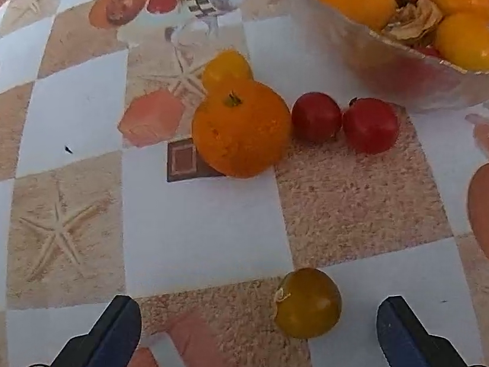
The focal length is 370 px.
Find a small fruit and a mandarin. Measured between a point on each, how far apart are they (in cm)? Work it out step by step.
Small fruit: at (307, 303), depth ≈ 10.7 cm
Mandarin: at (242, 130), depth ≈ 12.2 cm
Gap across the image ≈ 5.9 cm
Depth gap = 12.2 − 10.7 = 1.5 cm
Distance = √(gap across the image² + depth gap²) = √(5.9² + 1.5²) = 6.1 cm
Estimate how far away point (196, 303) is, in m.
0.13
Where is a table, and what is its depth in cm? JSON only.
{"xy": [195, 224], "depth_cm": 13.9}
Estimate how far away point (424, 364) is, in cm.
7.6
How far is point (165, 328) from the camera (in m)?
0.12
